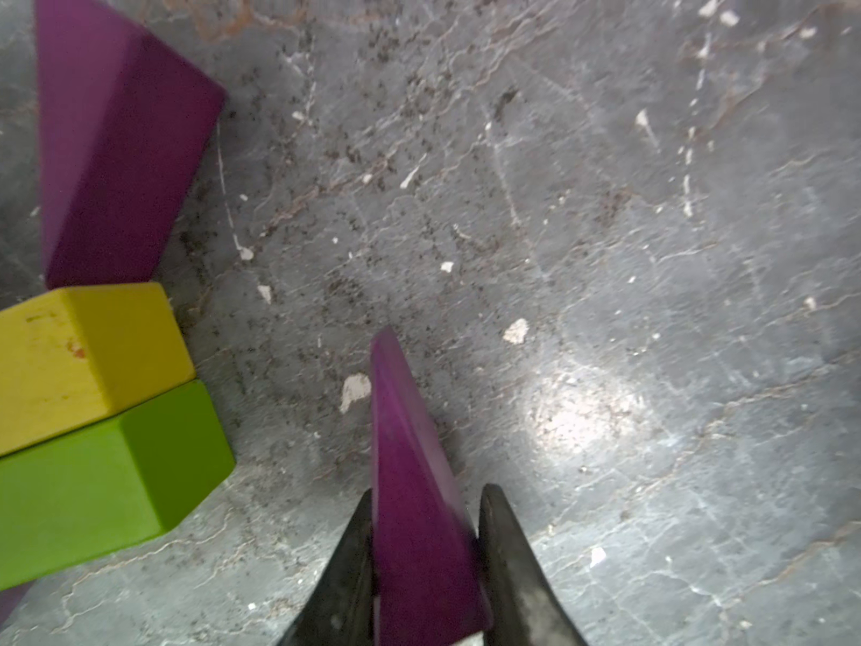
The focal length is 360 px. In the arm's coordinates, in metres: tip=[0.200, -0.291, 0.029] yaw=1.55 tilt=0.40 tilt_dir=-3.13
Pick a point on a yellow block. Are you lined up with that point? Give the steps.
Yellow block: pixel (58, 362)
Where the gripper would land: (433, 512)
Gap right in the picture: about -0.085 m
Gap up in the picture: about 0.040 m
Picture right, in the arm's axes = (cos(yaw), sin(yaw)) = (cos(1.55), sin(1.55)) = (0.021, 1.000)
Picture up, in the arm's axes = (-sin(yaw), cos(yaw)) = (-1.000, 0.021)
Move = gap right * picture right + gap up * picture up = -0.085 * (0.021, 1.000) + 0.040 * (-1.000, 0.021) = (-0.042, -0.084) m
Target = tip + move = (0.200, -0.291) + (-0.042, -0.084) = (0.158, -0.375) m
Distance to move = sqrt((-0.042)^2 + (-0.084)^2) = 0.094 m
Lined up (within 0.02 m)? 0.094 >= 0.02, so no
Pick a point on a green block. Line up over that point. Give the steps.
Green block: pixel (87, 494)
Where the gripper would land: (433, 512)
Gap right in the picture: about -0.081 m
Gap up in the picture: about 0.010 m
Picture right, in the arm's axes = (cos(yaw), sin(yaw)) = (cos(1.55), sin(1.55)) = (0.021, 1.000)
Picture up, in the arm's axes = (-sin(yaw), cos(yaw)) = (-1.000, 0.021)
Move = gap right * picture right + gap up * picture up = -0.081 * (0.021, 1.000) + 0.010 * (-1.000, 0.021) = (-0.012, -0.081) m
Target = tip + move = (0.200, -0.291) + (-0.012, -0.081) = (0.188, -0.372) m
Distance to move = sqrt((-0.012)^2 + (-0.081)^2) = 0.082 m
Lined up already (within 0.02 m)? 0.082 >= 0.02, so no
